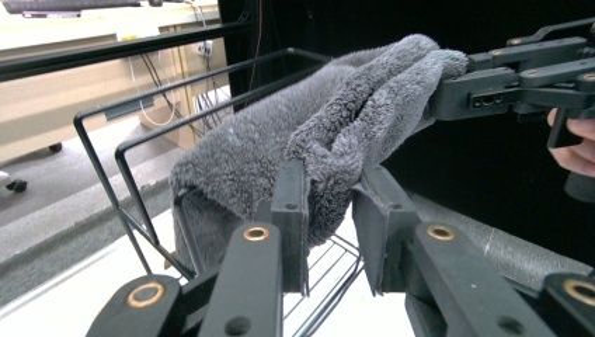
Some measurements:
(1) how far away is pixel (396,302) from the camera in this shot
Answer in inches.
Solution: That's 14.6 in.
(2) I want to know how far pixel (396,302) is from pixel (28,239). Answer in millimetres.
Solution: About 1437 mm.
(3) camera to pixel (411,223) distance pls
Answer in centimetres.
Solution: It's roughly 6.9 cm from the lens.
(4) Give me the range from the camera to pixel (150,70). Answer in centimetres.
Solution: 128.9 cm or so.
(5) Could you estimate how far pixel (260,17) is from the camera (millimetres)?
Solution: Somewhere near 1182 mm.
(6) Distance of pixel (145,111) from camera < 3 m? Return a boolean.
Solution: true
